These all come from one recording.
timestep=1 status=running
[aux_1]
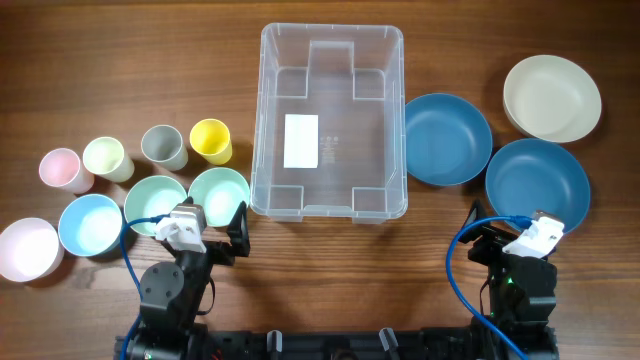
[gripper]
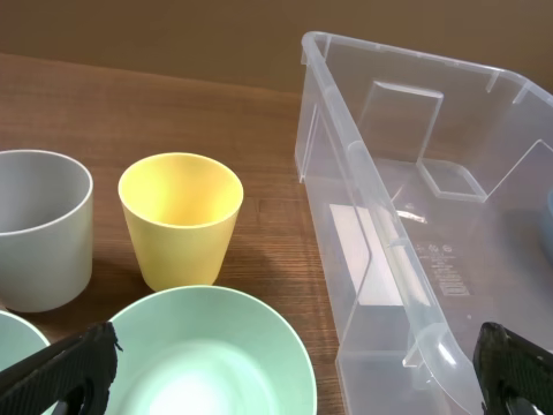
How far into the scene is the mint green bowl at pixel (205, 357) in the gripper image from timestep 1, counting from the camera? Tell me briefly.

Around 244 mm.

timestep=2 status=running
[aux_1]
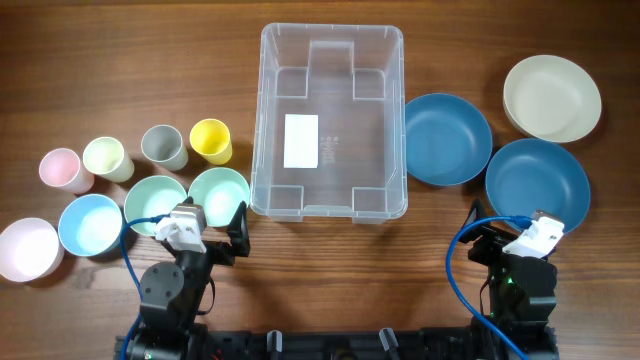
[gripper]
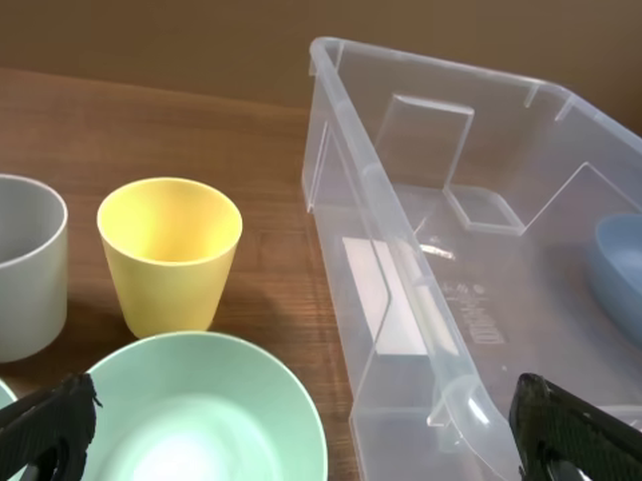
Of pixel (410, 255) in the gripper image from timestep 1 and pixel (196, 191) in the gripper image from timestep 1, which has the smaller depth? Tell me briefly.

The nearer one is pixel (410, 255) in the gripper image from timestep 1.

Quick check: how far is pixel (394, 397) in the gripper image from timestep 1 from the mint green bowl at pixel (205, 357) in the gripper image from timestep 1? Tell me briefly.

Roughly 122 mm.

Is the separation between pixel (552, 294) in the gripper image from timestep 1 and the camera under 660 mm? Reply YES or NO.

YES.

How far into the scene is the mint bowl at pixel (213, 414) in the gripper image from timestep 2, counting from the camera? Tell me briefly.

I'd estimate 241 mm.

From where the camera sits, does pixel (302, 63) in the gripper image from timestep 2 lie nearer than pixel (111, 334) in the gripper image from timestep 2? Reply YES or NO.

NO.

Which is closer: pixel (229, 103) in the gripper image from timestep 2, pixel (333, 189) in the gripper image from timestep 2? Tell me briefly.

Closer: pixel (333, 189) in the gripper image from timestep 2

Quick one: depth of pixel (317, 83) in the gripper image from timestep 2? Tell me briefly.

That's 364 mm.

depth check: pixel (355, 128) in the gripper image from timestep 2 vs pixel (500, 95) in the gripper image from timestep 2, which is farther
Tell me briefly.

It would be pixel (500, 95) in the gripper image from timestep 2.

